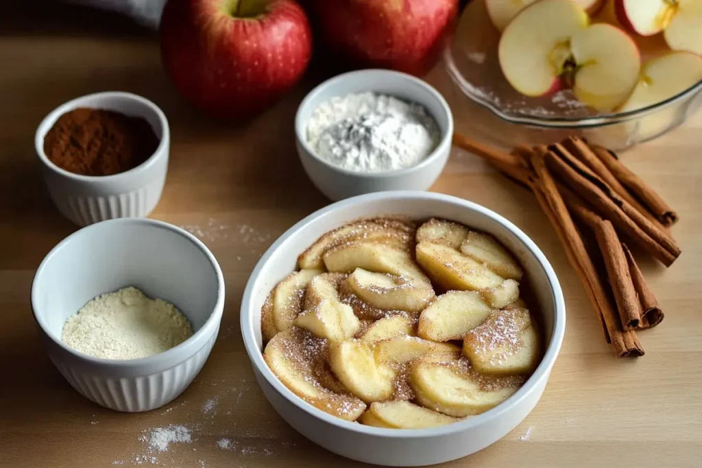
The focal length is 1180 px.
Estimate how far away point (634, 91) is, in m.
0.600
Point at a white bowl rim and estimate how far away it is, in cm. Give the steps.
Position in the image: (414, 432)
Endpoints: (243, 327), (563, 319)
Size in the image = √((563 - 243)² + (327 - 319)²) = 320 px
True size ≈ 13.1 cm
Distance from the camera = focal length · true size / size in the image = 1180 · 13.1 / 320 = 48.3 cm
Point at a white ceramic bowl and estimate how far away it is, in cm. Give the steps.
Position in the image: (147, 272)
Endpoints: (118, 220), (144, 410)
Size in the image = √((144 - 118)² + (410 - 220)²) = 192 px
True size ≈ 8.4 cm
Distance from the camera = focal length · true size / size in the image = 1180 · 8.4 / 192 = 51.6 cm
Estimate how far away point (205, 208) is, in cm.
59.6
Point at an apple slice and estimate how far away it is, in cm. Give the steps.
Position in the image: (458, 388)
Endpoints: (409, 382), (512, 393)
Size in the image = √((512 - 409)² + (393 - 382)²) = 104 px
True size ≈ 4.2 cm
Distance from the camera = focal length · true size / size in the image = 1180 · 4.2 / 104 = 47.7 cm
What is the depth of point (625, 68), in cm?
59.1
